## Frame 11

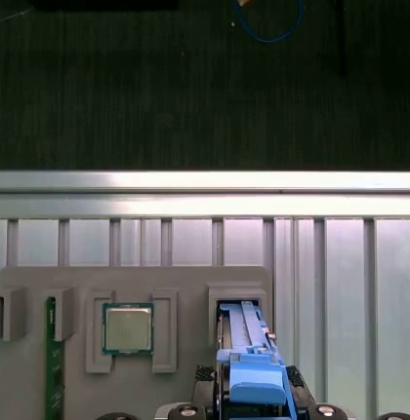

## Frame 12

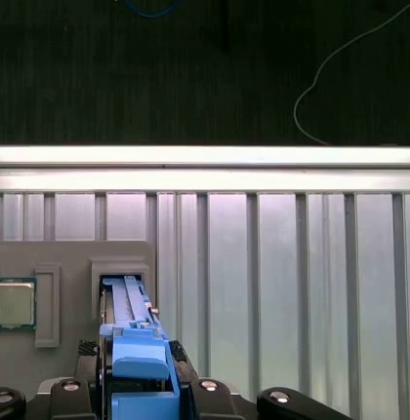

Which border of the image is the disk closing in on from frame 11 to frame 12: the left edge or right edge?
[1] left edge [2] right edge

[1] left edge

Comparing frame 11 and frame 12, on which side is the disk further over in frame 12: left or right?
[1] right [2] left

[2] left

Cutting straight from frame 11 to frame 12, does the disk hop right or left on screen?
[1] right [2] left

[2] left

